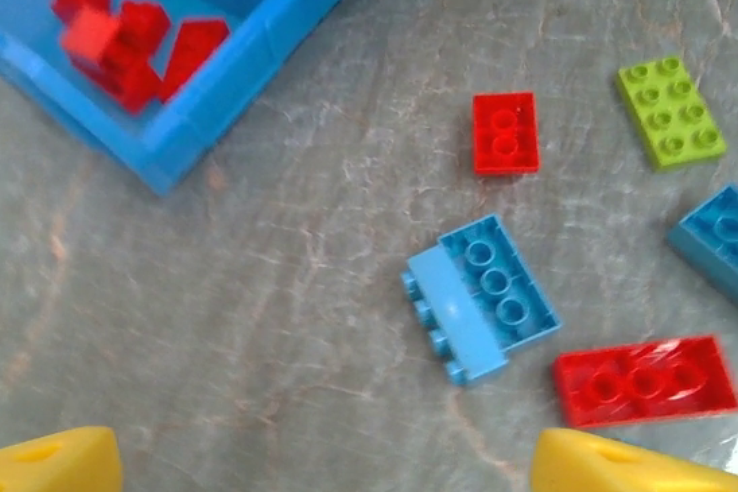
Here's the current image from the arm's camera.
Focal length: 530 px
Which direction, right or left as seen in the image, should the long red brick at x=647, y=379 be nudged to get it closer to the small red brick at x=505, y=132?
left
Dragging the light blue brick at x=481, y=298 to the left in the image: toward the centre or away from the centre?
toward the centre
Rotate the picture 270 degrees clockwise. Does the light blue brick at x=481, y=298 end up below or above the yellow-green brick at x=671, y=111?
below
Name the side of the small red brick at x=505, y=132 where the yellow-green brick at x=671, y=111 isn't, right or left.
left
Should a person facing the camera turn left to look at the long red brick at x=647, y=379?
yes
